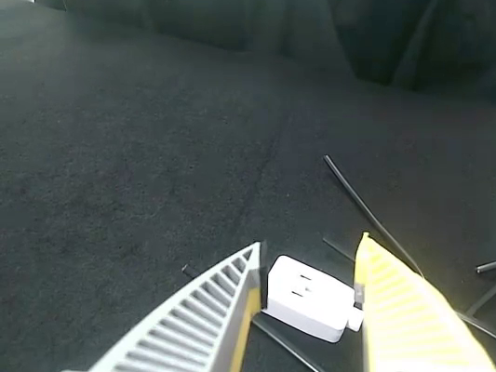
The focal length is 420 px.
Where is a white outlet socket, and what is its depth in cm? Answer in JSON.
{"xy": [305, 298], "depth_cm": 22.6}
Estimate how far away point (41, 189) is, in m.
0.281
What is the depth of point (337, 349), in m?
0.229
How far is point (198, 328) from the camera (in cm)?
8.8
